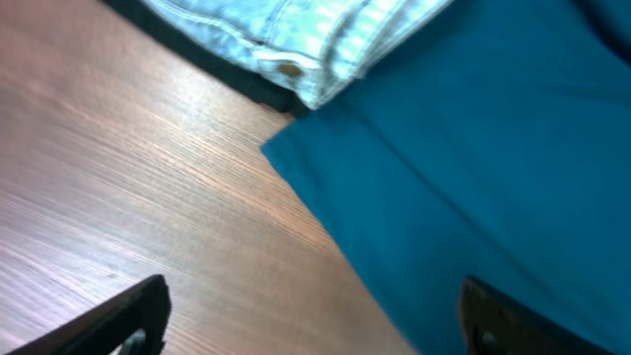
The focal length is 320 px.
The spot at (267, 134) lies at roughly 276mm from the camera.
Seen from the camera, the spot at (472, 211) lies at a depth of 286mm.
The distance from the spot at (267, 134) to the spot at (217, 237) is 99mm.
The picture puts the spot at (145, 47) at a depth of 268mm.
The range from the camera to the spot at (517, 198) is 288mm.
